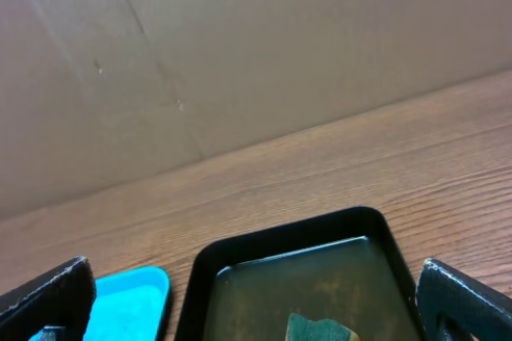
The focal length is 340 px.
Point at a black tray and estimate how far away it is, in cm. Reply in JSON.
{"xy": [317, 267], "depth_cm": 32.5}
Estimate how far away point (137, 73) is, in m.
0.583
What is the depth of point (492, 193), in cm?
33.8
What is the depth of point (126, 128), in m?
0.633
